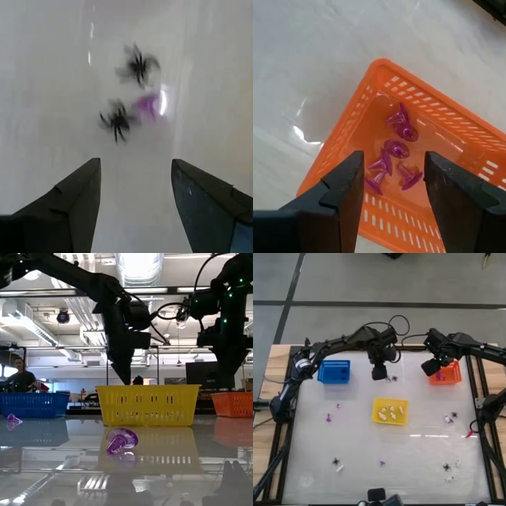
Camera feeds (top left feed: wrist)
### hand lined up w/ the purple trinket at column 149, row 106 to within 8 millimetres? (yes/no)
No

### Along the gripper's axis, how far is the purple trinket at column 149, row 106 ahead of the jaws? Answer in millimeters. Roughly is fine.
82

